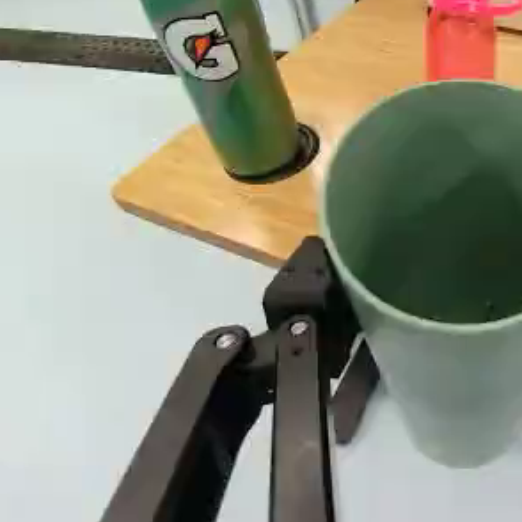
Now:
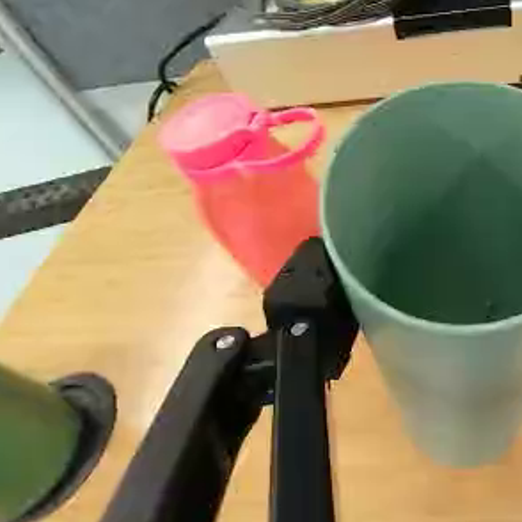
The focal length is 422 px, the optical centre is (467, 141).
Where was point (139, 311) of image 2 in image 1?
[340, 103]
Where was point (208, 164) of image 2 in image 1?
out of view
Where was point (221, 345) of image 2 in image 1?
on the gripper
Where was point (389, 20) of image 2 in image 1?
out of view
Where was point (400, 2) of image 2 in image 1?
out of view
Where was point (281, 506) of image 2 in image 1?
on the gripper
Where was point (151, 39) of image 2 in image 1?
out of view
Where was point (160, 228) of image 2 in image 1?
[358, 64]
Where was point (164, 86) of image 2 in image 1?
out of view
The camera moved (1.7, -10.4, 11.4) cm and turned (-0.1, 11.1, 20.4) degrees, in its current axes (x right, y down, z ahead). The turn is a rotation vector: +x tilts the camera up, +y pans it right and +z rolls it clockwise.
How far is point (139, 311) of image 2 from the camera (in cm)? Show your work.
Match in image 1: (340, 103)
Lens distortion: too large to triangulate
Depth ≈ 31.5 cm
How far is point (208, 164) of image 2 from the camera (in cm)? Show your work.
Match in image 1: out of view, so can't triangulate
Depth ≈ 20.2 cm
